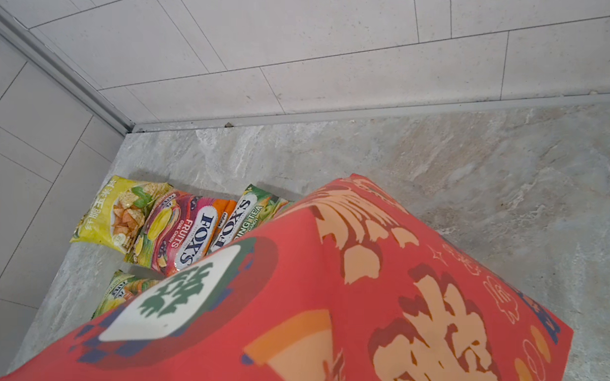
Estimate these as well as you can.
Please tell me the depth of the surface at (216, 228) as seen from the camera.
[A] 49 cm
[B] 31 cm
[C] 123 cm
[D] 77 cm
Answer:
A
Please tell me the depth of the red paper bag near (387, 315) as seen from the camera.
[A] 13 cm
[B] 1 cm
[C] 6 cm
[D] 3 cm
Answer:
A
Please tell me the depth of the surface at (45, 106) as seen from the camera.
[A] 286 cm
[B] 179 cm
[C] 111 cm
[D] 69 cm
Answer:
D
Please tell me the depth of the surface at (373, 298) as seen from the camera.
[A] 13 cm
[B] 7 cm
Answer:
A
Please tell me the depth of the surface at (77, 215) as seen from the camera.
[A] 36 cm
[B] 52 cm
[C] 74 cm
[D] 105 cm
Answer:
C
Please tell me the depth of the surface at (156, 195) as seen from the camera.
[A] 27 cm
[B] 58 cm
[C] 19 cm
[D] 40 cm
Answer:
B
